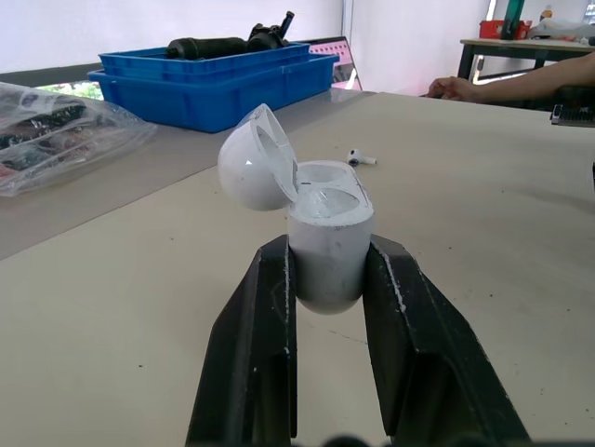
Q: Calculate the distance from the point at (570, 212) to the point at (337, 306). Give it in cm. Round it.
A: Best guess: 27 cm.
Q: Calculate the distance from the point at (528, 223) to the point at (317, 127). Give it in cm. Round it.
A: Best guess: 29 cm.
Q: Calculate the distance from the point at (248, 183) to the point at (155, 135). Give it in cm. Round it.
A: Best guess: 42 cm.
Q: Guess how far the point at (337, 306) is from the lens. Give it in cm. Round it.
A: 9 cm, roughly.
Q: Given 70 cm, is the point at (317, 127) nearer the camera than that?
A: yes
